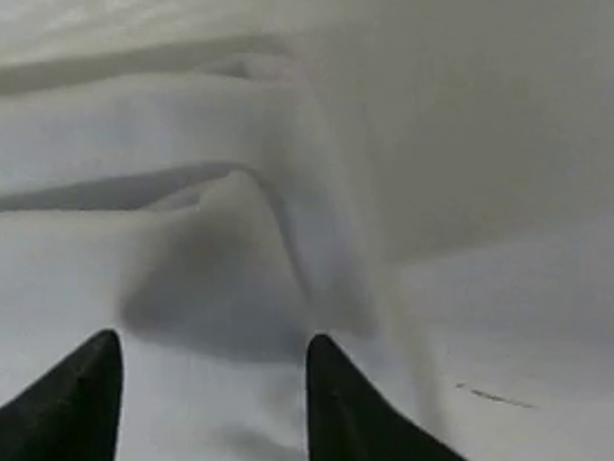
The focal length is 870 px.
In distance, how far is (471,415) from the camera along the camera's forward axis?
6.91 inches

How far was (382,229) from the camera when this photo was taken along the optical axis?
0.15 m

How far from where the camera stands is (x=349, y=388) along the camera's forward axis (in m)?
0.12

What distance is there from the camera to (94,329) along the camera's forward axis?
172 mm

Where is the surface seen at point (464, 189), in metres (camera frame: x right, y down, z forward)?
(0.025, -0.007, 0.145)

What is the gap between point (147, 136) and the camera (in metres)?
0.14

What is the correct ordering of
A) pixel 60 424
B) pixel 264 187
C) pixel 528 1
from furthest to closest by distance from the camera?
1. pixel 264 187
2. pixel 528 1
3. pixel 60 424

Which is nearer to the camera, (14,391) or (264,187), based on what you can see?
(264,187)

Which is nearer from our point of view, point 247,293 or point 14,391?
point 247,293

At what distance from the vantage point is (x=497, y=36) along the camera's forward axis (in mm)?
129

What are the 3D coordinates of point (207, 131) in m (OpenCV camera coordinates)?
(-0.017, -0.016, 0.143)

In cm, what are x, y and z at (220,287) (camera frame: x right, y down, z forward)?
(-1.6, 1.1, 16.2)

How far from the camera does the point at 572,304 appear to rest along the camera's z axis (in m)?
0.16

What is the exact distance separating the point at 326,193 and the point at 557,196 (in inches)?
1.47

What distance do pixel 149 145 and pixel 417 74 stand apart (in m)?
0.05

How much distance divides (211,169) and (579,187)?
0.06m

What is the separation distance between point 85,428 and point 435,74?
0.238 ft

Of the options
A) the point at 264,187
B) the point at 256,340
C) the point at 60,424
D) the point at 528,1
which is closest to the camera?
the point at 60,424

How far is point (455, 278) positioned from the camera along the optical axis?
15.6 cm

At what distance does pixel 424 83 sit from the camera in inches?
5.30

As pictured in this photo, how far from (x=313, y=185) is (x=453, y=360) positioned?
46 millimetres

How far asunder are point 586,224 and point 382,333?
4.2 cm

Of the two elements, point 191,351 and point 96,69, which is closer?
point 96,69
